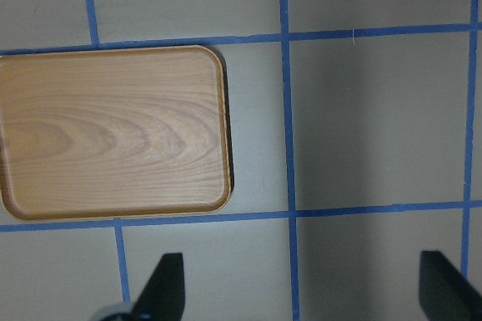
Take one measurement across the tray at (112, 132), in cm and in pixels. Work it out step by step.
True size ≈ 22.5 cm
Opposite edges: (109, 50), (117, 215)
Size in the image = √((117 − 109)² + (215 − 50)²) = 165 px
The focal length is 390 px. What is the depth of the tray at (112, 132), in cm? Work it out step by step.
Depth = focal length × true size / size in the image = 390 × 22.5 / 165 = 53.2 cm
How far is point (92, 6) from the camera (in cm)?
48.7
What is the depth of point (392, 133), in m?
0.517
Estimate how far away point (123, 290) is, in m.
0.553
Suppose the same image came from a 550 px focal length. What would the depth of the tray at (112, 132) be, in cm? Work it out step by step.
Depth = focal length × true size / size in the image = 550 × 22.5 / 165 = 75.0 cm
